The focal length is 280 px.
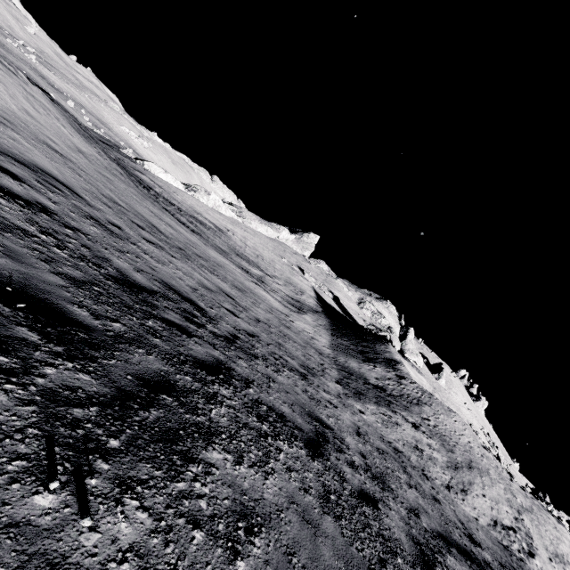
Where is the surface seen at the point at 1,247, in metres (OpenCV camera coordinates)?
(-2.92, -0.39, 2.93)

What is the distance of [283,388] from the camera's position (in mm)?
6375

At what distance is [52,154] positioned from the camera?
8.10 meters

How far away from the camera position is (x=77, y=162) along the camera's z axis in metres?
9.58

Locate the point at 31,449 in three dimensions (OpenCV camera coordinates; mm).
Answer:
(-1324, 859, 1489)

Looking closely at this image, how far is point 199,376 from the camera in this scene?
3682mm

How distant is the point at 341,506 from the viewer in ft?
11.8

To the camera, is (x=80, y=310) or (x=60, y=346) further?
(x=80, y=310)

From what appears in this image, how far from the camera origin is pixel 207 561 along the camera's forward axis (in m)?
1.67

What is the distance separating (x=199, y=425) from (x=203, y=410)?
29cm

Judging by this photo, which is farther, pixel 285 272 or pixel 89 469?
pixel 285 272

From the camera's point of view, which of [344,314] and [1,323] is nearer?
[1,323]

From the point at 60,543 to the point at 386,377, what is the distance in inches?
749

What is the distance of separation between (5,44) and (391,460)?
123 metres

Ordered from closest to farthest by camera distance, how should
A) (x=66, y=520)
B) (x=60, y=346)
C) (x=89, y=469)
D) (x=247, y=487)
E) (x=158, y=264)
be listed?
(x=66, y=520) → (x=89, y=469) → (x=60, y=346) → (x=247, y=487) → (x=158, y=264)

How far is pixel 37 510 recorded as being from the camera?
4.20 feet

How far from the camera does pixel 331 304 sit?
37.3 m

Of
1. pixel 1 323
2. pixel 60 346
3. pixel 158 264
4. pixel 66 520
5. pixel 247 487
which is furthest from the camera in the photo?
pixel 158 264

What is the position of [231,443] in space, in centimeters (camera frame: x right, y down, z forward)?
(-55, 161, 291)

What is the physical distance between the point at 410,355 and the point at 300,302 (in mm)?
14334

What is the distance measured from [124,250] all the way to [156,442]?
5089 millimetres

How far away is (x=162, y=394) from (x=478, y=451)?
2064 cm

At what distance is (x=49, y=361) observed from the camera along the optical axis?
6.93ft
